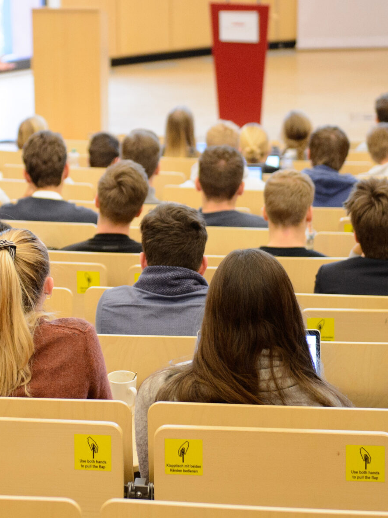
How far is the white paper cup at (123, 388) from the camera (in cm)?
299.2
